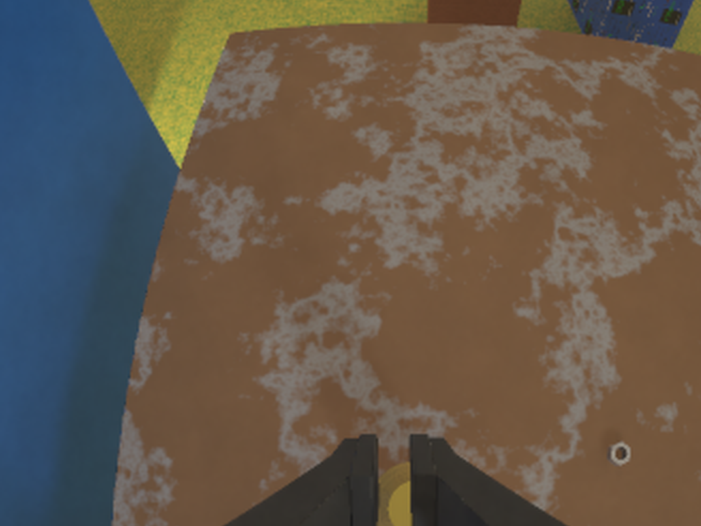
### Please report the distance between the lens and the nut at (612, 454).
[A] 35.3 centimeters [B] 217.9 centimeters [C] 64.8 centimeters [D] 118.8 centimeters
[A]

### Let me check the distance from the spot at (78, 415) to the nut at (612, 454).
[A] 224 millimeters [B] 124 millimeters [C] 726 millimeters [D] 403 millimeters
[C]

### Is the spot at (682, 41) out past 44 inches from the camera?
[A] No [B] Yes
[B]

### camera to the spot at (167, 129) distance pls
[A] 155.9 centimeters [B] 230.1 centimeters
[A]

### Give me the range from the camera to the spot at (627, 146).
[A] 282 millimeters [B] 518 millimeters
[B]

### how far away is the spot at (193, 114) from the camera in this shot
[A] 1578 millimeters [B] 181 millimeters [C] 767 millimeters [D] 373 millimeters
[A]

